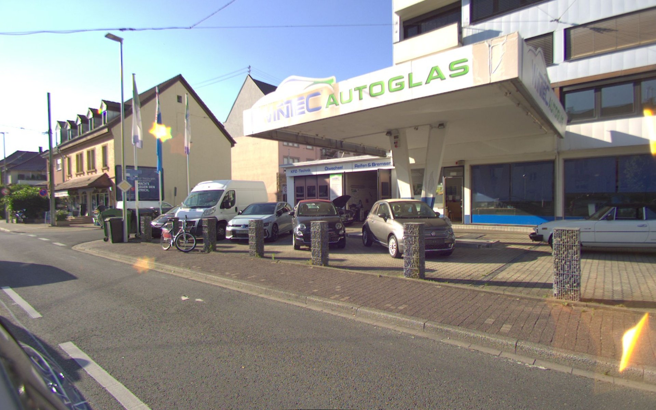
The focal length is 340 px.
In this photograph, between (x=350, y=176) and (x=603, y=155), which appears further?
(x=350, y=176)

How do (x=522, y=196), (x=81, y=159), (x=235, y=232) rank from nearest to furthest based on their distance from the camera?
(x=235, y=232) < (x=522, y=196) < (x=81, y=159)

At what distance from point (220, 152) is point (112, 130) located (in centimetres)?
1007

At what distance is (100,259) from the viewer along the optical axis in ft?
34.8

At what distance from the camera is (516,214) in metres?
15.2

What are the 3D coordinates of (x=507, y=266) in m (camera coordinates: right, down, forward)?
(4.01, 1.32, 7.41)

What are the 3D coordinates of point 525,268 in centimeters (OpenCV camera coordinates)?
(408, 127, 688)

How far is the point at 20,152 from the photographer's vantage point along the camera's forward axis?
6326 cm

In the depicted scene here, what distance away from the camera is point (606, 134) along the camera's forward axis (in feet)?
41.4

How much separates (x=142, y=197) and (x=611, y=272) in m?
30.7

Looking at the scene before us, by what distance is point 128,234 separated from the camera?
16581mm

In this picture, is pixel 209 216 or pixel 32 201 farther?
pixel 32 201

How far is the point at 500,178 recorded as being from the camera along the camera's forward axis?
15.6m

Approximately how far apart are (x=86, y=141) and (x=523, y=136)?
33888 mm

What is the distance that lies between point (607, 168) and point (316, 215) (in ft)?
38.1

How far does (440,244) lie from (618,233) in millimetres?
4169

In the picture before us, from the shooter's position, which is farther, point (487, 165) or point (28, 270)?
point (487, 165)

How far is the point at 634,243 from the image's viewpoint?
26.2ft

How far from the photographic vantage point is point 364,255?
9.28m

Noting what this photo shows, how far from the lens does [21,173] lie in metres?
57.8

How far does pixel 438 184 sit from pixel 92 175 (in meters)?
31.1

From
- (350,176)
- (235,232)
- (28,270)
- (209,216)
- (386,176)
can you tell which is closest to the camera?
(28,270)

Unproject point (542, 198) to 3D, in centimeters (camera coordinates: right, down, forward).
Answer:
(941, -23, 1464)
